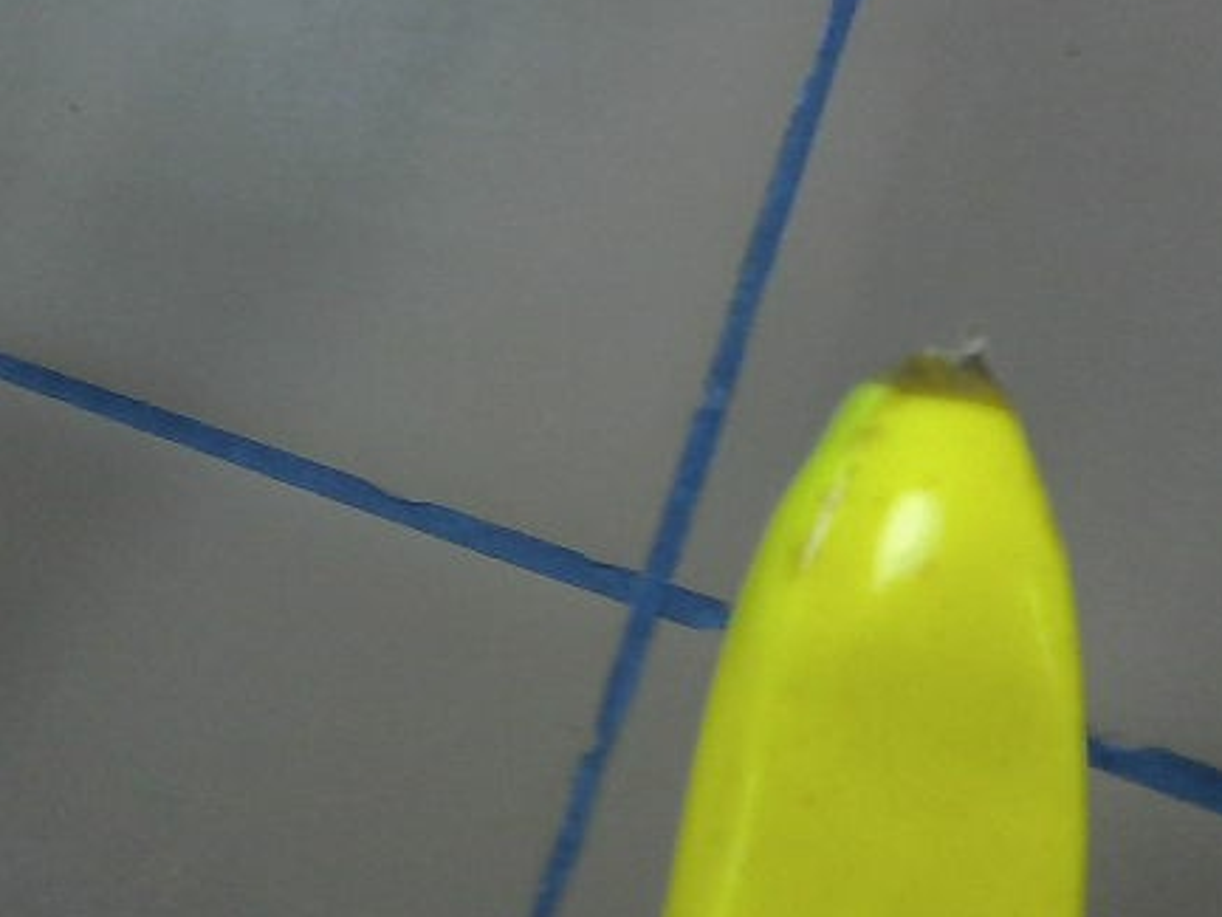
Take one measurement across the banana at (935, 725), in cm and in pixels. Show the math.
Real size ≈ 3.9 cm
Edge pixels: (706, 713), (1081, 734)
Size in pixels = √((1081 − 706)² + (734 − 713)²) = 376 px
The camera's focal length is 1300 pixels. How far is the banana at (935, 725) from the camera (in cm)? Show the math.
Distance from the camera = focal length × real size ÷ size in pixels = 1300 × 3.9 ÷ 376 = 13.5 cm
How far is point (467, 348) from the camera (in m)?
0.43
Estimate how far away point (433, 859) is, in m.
0.38
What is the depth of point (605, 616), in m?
0.38
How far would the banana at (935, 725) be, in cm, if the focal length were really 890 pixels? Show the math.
Distance from the camera = focal length × real size ÷ size in pixels = 890 × 3.9 ÷ 376 = 9.2 cm
